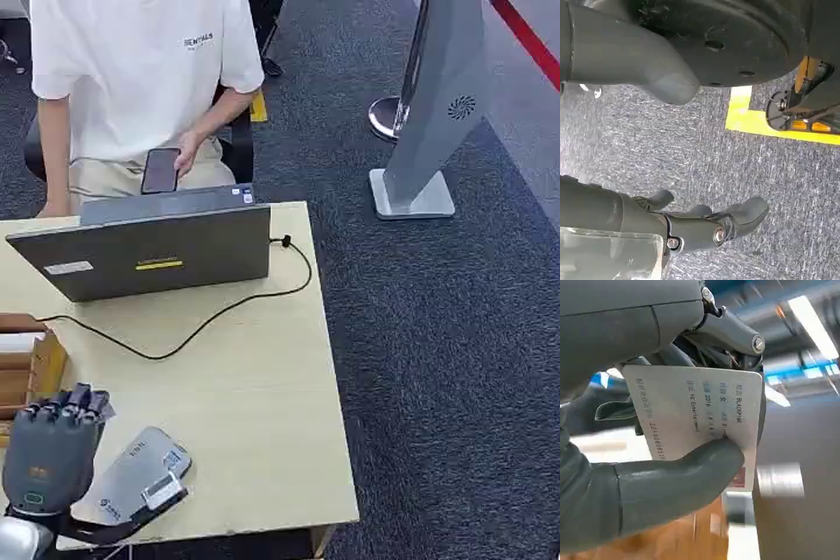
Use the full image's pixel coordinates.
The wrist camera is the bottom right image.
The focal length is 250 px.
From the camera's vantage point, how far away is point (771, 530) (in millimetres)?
350

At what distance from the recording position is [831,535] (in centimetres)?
30.1

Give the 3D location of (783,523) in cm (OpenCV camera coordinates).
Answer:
(11.7, 14.7, 34.0)

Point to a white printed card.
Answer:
(694,411)

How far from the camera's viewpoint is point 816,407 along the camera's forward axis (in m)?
0.317

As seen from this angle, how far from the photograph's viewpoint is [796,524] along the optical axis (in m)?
0.329

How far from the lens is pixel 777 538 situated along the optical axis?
344mm

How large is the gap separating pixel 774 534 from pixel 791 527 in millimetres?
30

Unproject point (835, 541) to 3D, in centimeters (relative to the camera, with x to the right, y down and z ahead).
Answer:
(17.4, 15.9, 29.7)

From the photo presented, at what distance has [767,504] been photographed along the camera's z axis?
35.4cm

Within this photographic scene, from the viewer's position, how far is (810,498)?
12.56 inches

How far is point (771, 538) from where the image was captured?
35.0 centimetres
